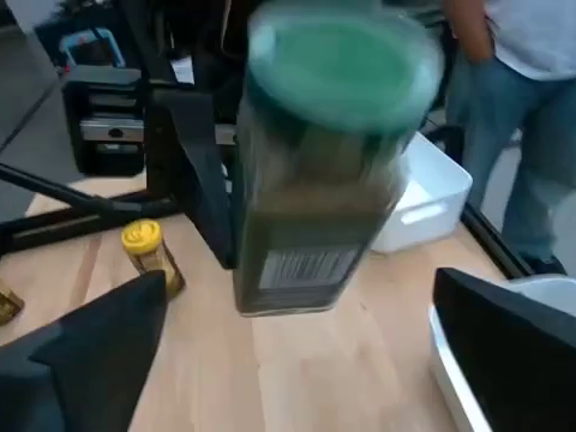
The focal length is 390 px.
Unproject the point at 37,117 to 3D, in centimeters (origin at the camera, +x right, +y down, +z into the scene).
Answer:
(-219.8, -86.9, 324.6)

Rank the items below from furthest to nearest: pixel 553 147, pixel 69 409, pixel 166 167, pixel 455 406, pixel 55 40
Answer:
1. pixel 55 40
2. pixel 553 147
3. pixel 455 406
4. pixel 166 167
5. pixel 69 409

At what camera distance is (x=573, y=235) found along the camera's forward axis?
1501mm

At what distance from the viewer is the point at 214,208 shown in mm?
152

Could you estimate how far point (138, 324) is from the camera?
8.4cm

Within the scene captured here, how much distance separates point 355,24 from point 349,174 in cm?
3.5

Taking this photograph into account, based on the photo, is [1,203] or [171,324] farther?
[1,203]

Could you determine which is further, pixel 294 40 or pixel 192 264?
pixel 192 264

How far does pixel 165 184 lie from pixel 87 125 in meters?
0.044

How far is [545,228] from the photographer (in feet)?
4.235

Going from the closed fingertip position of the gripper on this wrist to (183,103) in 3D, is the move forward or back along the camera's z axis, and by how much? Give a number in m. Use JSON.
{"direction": "forward", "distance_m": 0.056}

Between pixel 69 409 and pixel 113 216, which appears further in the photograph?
pixel 113 216

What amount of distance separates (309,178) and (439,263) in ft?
1.455

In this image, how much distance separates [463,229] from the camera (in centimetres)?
52.9

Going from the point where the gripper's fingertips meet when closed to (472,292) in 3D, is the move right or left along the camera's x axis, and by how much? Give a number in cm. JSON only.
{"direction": "right", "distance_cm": 3.9}

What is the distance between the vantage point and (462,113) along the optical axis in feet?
3.397

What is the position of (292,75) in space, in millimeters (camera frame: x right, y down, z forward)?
(1, -29, 80)

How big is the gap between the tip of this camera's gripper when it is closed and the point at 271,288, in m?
0.027

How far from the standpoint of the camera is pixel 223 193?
15.5cm

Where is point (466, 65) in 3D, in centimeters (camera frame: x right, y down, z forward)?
(42.4, -36.0, 95.2)

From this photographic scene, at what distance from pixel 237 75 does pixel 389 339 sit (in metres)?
0.336

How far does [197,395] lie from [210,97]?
34.5 centimetres

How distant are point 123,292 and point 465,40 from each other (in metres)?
0.987

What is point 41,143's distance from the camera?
2.831 metres

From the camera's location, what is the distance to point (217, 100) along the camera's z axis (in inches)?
7.67

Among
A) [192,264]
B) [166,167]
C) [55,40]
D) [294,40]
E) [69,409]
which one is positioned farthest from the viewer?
[55,40]

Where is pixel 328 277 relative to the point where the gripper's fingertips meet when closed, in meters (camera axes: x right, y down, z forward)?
(0.010, 0.002, 0.021)
